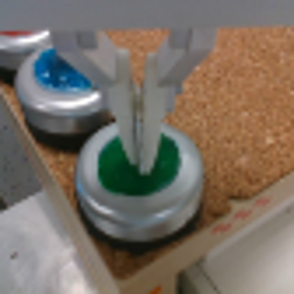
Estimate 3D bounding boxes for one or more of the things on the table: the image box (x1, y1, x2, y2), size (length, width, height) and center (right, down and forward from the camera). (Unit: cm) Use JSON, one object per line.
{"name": "green silver round button", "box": [77, 122, 203, 242], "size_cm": [6.2, 5.5, 3.7], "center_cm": [-0.3, 2.2, 19.2]}

